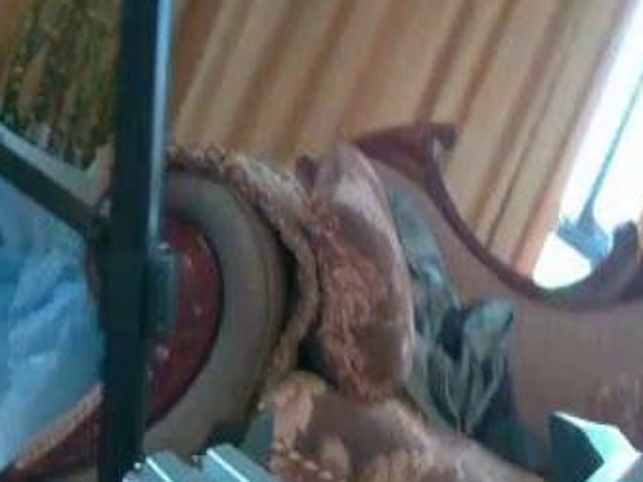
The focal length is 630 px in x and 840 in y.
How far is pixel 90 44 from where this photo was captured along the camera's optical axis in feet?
5.975

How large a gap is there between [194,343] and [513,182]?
1.614m

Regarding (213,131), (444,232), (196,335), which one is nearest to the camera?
(196,335)

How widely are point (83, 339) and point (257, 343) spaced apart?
34.3 cm

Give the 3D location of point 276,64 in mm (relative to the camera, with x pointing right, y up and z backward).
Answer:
(-154, 481, -2276)

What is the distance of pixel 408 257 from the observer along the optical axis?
1.575 m

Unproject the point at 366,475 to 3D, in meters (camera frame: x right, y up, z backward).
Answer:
(0.066, -0.245, -0.873)

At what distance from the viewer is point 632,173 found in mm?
2355

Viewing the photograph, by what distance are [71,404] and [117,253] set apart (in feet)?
2.446

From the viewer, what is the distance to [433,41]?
7.431ft

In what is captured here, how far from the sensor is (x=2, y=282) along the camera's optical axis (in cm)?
128.1

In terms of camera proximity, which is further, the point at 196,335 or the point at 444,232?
the point at 444,232

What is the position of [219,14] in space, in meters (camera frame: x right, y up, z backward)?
(-0.363, 0.618, -2.300)

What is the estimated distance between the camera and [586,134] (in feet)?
7.339

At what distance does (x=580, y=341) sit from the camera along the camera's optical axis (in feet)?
5.591

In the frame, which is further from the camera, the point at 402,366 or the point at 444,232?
the point at 444,232

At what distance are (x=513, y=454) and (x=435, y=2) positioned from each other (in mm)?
1357

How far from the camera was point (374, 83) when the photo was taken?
226.7 centimetres

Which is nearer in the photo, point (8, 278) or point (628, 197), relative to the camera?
point (8, 278)

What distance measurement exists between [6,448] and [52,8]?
1.019 metres

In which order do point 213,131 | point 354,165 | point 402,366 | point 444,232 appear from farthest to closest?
point 213,131 > point 444,232 > point 354,165 > point 402,366

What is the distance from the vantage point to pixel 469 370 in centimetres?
134.7

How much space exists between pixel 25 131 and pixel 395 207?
95.9 centimetres
